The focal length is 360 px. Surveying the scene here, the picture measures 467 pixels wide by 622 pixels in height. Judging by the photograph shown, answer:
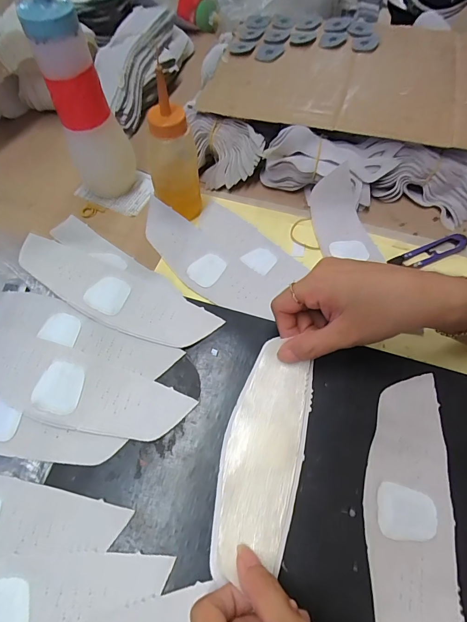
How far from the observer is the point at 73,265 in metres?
0.327

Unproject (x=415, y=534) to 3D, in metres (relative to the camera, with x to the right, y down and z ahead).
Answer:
(0.119, 0.147, 0.234)

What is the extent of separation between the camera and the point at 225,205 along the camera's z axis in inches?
16.45

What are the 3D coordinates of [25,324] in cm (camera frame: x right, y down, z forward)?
(-17.6, 1.2, 29.8)

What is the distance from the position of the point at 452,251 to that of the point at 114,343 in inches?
13.82

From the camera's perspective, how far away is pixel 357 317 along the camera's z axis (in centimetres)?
25.3

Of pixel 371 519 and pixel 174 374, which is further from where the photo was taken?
pixel 174 374

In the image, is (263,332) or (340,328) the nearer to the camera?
(340,328)

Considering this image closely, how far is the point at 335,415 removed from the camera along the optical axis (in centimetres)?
27.8

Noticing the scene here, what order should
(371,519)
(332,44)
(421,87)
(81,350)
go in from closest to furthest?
(371,519)
(81,350)
(421,87)
(332,44)

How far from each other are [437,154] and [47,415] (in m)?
0.441

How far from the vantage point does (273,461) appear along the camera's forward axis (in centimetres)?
25.5

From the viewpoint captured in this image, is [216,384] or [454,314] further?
[216,384]

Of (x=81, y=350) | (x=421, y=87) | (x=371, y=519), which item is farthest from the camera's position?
(x=421, y=87)

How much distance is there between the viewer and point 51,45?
289 millimetres

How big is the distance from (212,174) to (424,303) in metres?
0.288

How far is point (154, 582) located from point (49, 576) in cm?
6.7

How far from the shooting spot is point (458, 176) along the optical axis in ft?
1.263

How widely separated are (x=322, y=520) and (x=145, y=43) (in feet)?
1.903

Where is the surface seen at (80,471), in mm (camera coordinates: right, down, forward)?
(-110, 116, 254)

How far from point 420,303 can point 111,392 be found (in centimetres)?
23.6

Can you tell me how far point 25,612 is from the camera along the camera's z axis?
0.213 meters

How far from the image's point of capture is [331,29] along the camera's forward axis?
0.479 metres
